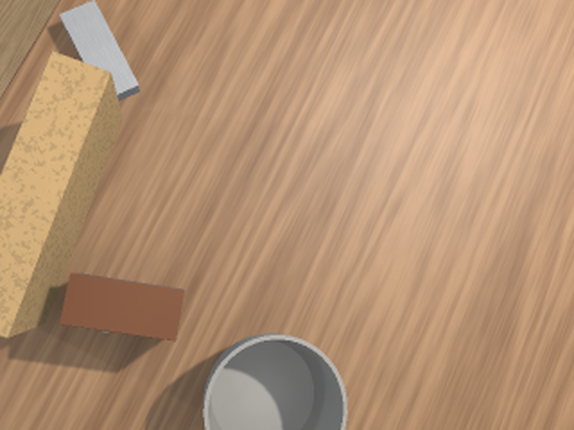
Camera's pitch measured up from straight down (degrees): 14 deg
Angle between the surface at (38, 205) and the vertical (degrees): 90 deg
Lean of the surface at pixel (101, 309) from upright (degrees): 90 deg
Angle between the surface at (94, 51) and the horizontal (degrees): 1 deg
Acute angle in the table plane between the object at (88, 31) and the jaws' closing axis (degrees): 61 deg
